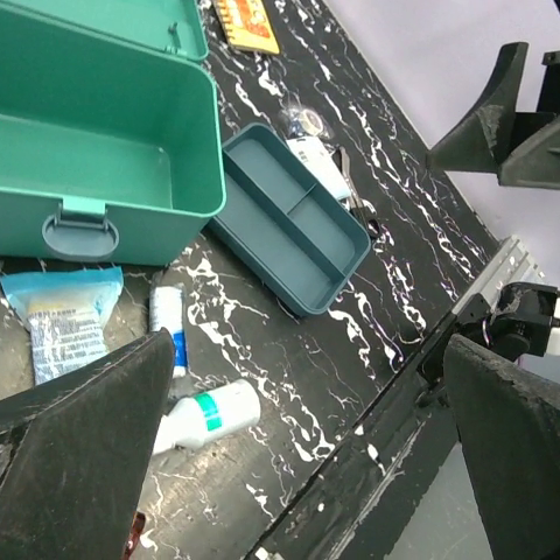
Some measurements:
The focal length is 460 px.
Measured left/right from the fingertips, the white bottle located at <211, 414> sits 8cm to the left.
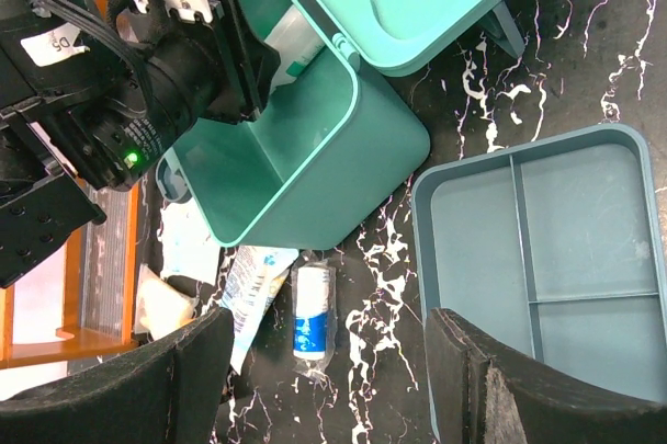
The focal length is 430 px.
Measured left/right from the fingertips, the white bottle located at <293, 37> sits 4cm to the left.
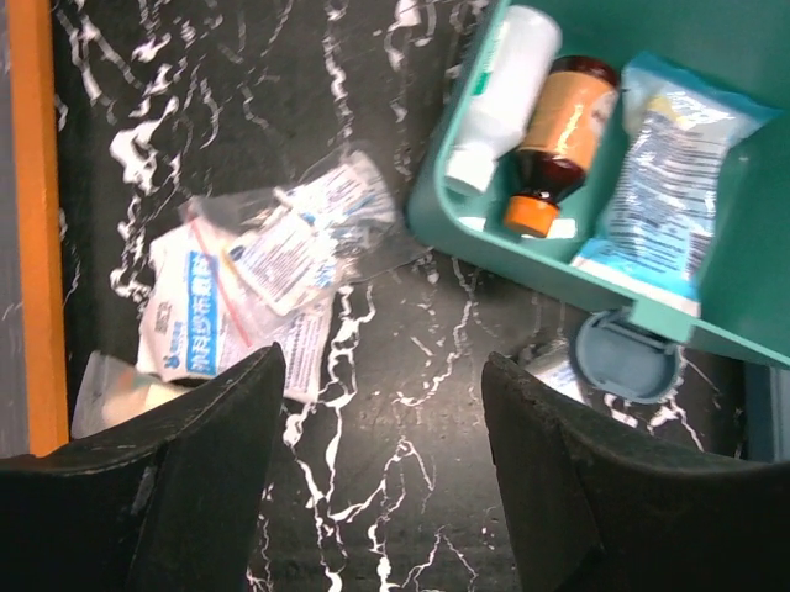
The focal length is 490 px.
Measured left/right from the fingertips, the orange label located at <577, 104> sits 11cm to the right.
